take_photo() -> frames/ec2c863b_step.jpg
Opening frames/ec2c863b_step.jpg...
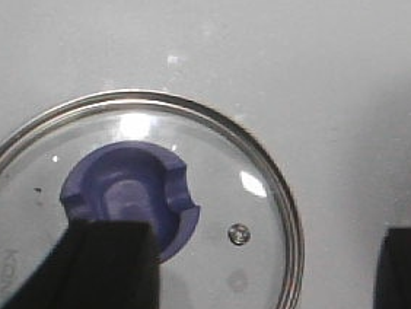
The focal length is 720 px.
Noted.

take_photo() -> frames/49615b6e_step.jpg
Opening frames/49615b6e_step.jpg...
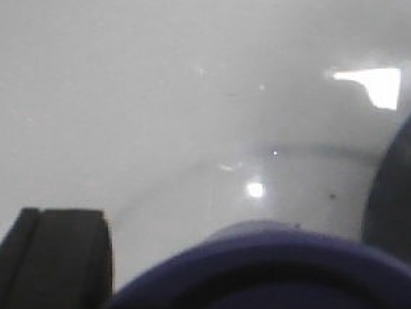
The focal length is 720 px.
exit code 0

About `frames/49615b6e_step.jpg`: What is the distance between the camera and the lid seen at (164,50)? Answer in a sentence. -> The distance from the camera to the lid seen at (164,50) is 27.1cm.
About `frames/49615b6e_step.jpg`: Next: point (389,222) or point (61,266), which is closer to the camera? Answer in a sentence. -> Of point (389,222) and point (61,266), the camera is closer to point (61,266).
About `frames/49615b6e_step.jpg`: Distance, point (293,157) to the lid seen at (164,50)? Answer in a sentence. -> The distance from point (293,157) to the lid seen at (164,50) is 6.5cm.
